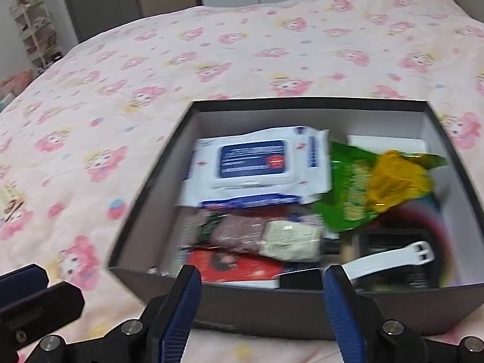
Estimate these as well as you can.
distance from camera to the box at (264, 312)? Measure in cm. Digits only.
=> 19.7
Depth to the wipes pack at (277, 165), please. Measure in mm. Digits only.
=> 302
